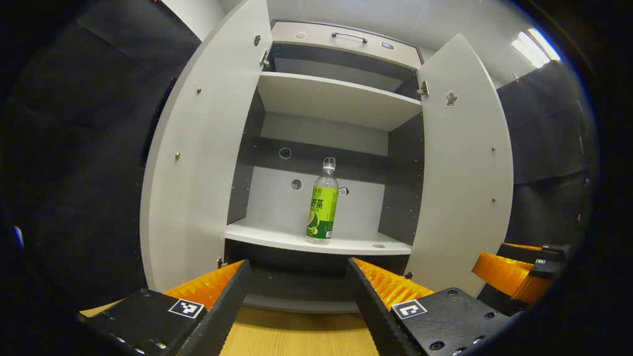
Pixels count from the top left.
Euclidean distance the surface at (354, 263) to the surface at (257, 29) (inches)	19
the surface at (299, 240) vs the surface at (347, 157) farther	surface at (347, 157)
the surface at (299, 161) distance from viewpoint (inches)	26
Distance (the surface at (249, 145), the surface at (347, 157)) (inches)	13
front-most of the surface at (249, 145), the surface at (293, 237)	surface at (293, 237)
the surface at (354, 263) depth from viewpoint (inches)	6
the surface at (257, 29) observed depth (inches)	11
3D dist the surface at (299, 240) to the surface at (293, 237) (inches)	1
